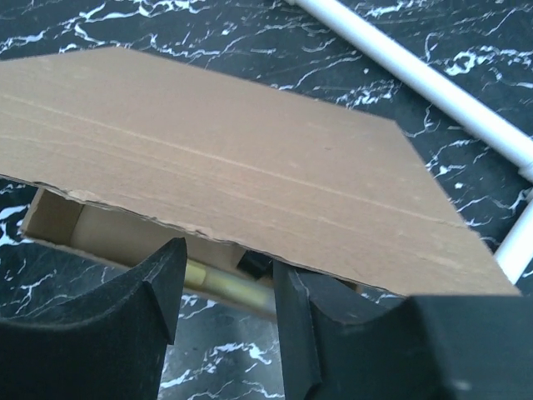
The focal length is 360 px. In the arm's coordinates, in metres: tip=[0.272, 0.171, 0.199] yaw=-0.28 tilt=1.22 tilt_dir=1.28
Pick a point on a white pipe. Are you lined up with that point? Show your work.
White pipe: at (482, 122)
Going straight down, the gripper lands at: (227, 246)
Gap right in the image ≈ 0.251 m
Gap up in the image ≈ 0.159 m
Image right, in the arm's axes = (cos(yaw), sin(yaw)) = (cos(-0.28), sin(-0.28)) = (0.961, -0.276)
Image up, in the arm's axes = (-sin(yaw), cos(yaw)) = (0.276, 0.961)
Move = gap right × image right + gap up × image up = 0.251 × (0.961, -0.276) + 0.159 × (0.276, 0.961) = (0.285, 0.084) m
Goal = tip + move = (0.272, 0.171) + (0.285, 0.084) = (0.557, 0.255) m
Distance to move = √(0.285² + 0.084²) = 0.297 m
Lined up (within 0.02 m)? 0.297 ≥ 0.02, so no
